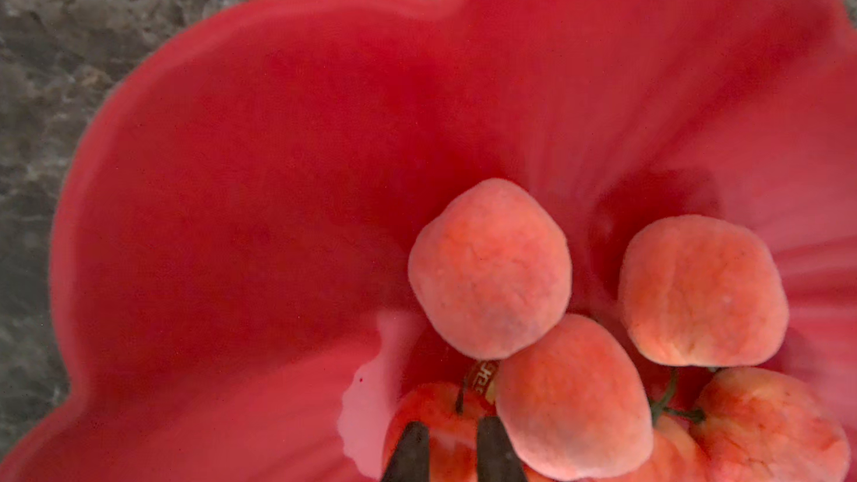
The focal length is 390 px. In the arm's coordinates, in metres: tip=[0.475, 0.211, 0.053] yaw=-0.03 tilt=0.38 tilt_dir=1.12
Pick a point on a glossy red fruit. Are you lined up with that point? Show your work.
Glossy red fruit: at (449, 475)
Spot straight below the gripper: (441, 388)
Gap right in the image ≈ 0.000 m
Gap up in the image ≈ -0.016 m
Image right, in the arm's axes = (cos(yaw), sin(yaw)) = (cos(-0.03), sin(-0.03)) = (1.000, -0.030)
Image up, in the arm's axes = (-sin(yaw), cos(yaw)) = (0.030, 1.000)
Move = gap right × image right + gap up × image up = 0.000 × (1.000, -0.030) + (-0.016) × (0.030, 1.000) = (0.000, -0.016) m
Target = tip + move = (0.475, 0.211) + (0.000, -0.016) = (0.475, 0.195) m
Distance to move = √(0.000² + (-0.016)²) = 0.016 m
Lined up (within 0.02 m)? 0.016 < 0.02, so yes
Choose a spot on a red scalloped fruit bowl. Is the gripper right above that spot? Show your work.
Red scalloped fruit bowl: at (257, 175)
Spot straight below the gripper: (441, 388)
Gap right in the image ≈ -0.040 m
Gap up in the image ≈ 0.060 m
Image right, in the arm's axes = (cos(yaw), sin(yaw)) = (cos(-0.03), sin(-0.03)) = (1.000, -0.030)
Image up, in the arm's axes = (-sin(yaw), cos(yaw)) = (0.030, 1.000)
Move = gap right × image right + gap up × image up = -0.040 × (1.000, -0.030) + 0.060 × (0.030, 1.000) = (-0.038, 0.061) m
Target = tip + move = (0.475, 0.211) + (-0.038, 0.061) = (0.437, 0.272) m
Distance to move = √((-0.038)² + 0.061²) = 0.072 m
Lined up (within 0.02 m)? 0.072 ≥ 0.02, so no
